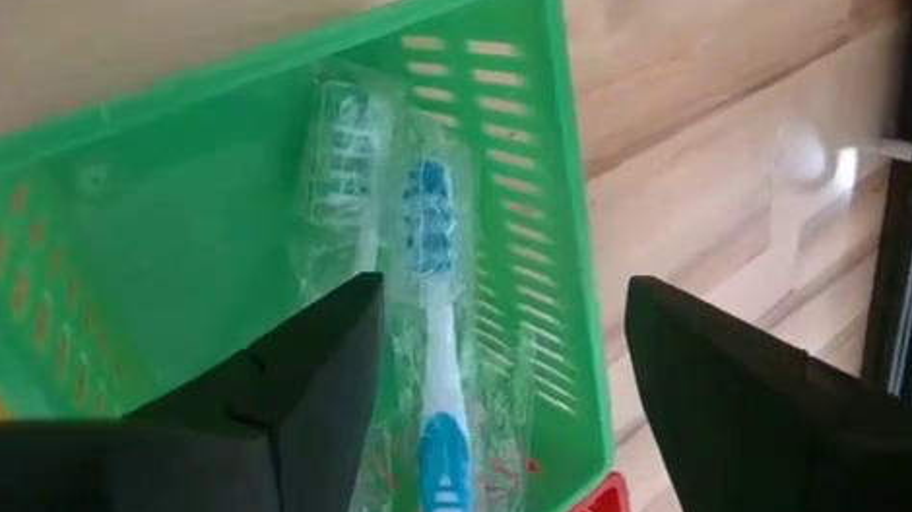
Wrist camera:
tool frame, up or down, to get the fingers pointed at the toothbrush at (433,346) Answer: down
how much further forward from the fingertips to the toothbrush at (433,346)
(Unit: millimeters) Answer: 36 mm
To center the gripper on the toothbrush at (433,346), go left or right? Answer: left
